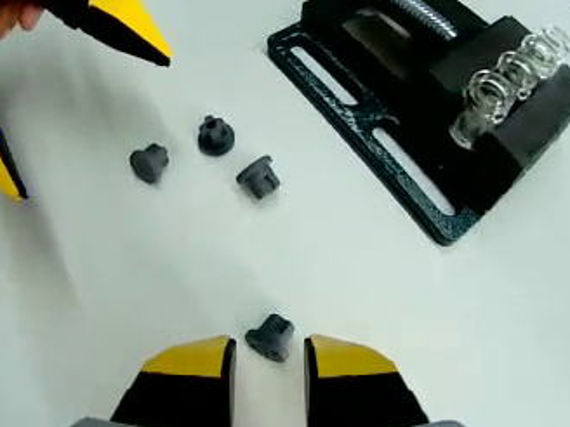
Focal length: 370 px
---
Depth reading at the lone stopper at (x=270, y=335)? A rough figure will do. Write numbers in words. Fourteen centimetres.
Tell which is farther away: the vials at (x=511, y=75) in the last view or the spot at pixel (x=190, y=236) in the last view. The spot at pixel (x=190, y=236) in the last view.
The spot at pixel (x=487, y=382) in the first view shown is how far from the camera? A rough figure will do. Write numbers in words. Thirteen centimetres.
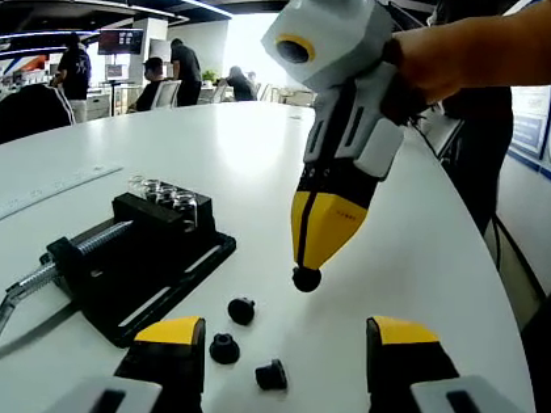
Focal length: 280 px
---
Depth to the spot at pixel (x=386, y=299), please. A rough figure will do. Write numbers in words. Twenty-one centimetres.
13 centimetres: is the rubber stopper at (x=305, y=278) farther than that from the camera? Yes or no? Yes.
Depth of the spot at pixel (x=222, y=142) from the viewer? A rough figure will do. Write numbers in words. Sixty-seven centimetres.
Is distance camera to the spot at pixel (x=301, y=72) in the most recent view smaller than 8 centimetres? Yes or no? No.
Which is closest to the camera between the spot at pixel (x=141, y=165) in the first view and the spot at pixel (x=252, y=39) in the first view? The spot at pixel (x=141, y=165) in the first view.
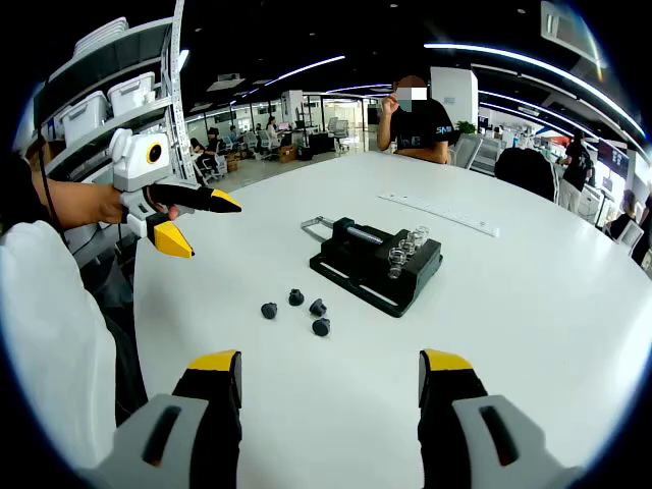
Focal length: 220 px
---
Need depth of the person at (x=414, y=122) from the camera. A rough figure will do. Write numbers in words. Eighty-five centimetres.
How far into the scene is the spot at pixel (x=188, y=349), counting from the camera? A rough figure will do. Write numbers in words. Twenty centimetres.
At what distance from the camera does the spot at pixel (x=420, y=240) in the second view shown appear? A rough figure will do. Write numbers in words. Thirty centimetres.
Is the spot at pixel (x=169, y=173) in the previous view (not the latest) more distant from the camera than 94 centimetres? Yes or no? No.
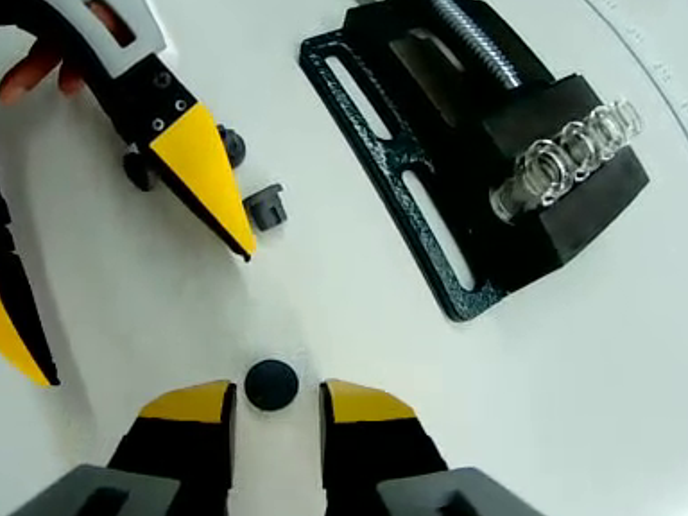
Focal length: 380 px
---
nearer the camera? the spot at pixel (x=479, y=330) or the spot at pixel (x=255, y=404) The spot at pixel (x=255, y=404).
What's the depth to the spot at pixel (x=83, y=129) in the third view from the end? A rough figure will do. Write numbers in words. Seventy-eight centimetres.
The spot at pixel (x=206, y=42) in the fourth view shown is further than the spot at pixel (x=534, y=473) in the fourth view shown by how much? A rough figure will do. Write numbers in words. Three centimetres.
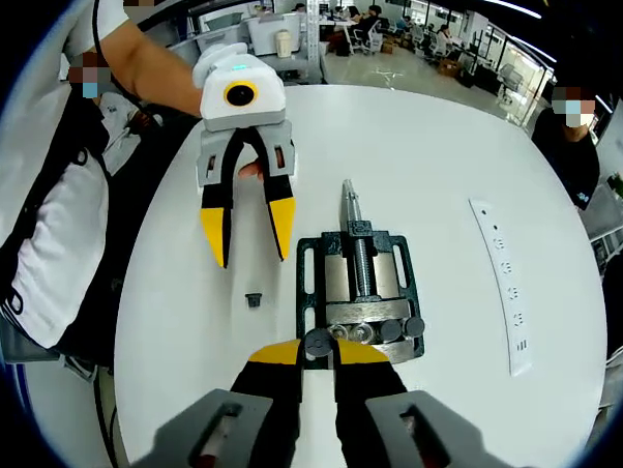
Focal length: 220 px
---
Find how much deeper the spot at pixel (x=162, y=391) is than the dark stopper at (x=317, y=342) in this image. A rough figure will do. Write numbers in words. Five centimetres.
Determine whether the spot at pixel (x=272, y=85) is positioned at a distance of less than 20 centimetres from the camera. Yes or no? Yes.
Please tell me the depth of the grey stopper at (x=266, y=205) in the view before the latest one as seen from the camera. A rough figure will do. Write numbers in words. Fourteen centimetres.
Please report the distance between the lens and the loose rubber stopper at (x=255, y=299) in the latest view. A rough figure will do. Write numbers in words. Twenty-three centimetres.
